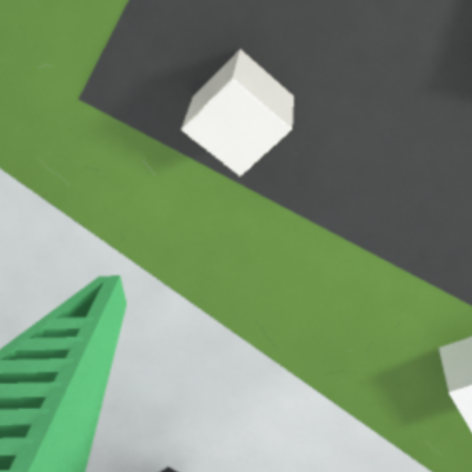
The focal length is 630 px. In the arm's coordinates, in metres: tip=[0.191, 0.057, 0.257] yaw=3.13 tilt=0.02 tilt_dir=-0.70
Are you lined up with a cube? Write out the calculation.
Cube: at (239, 114)
Where the gripper would land: (309, 15)
Gap right in the image ≈ -0.030 m
Gap up in the image ≈ -0.029 m
Image right, in the arm's axes = (cos(yaw), sin(yaw)) = (cos(3.13), sin(3.13)) = (-1.000, 0.012)
Image up, in the arm's axes = (-sin(yaw), cos(yaw)) = (-0.012, -1.000)
Move = gap right * image right + gap up * image up = -0.030 * (-1.000, 0.012) + (-0.029) * (-0.012, -1.000) = (0.030, 0.029) m
New position = tip + move = (0.191, 0.057) + (0.030, 0.029) = (0.221, 0.086) m
Length of the move = sqrt(0.030^2 + 0.029^2) = 0.042 m
Lined up (within 0.02 m)? 0.042 >= 0.02, so no
